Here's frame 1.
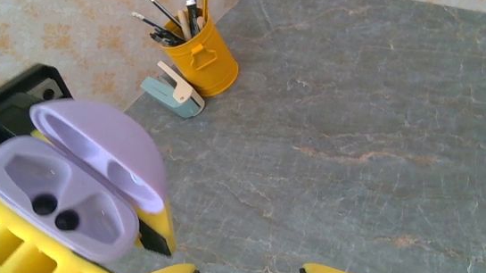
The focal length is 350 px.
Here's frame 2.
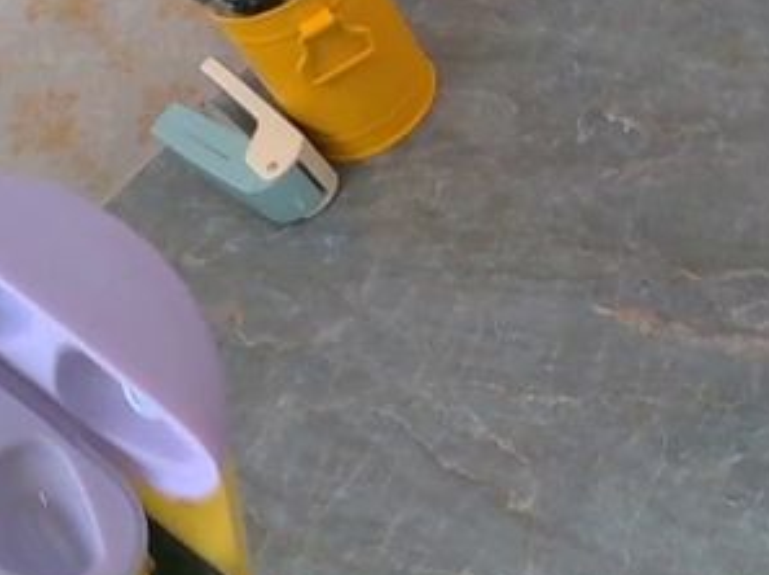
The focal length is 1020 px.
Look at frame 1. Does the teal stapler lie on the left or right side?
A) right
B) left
B)
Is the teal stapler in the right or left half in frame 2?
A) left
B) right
A)
